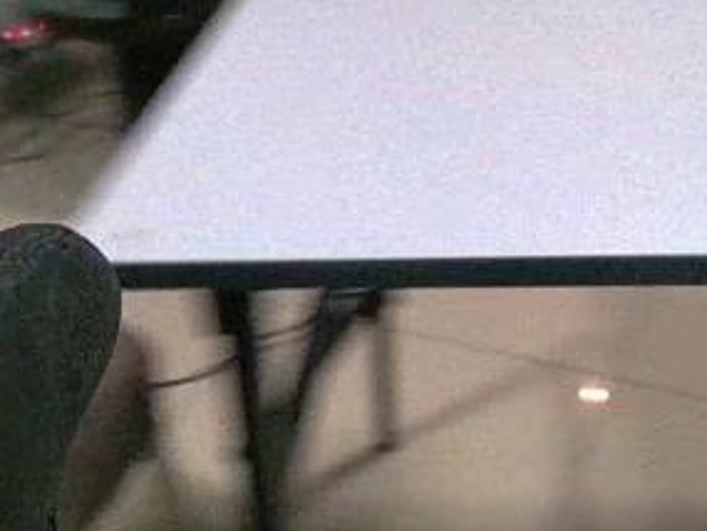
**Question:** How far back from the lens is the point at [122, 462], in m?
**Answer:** 0.822 metres

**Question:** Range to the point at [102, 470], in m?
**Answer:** 0.800 metres

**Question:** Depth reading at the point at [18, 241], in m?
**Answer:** 0.086 metres

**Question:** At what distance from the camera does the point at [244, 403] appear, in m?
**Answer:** 0.559 metres

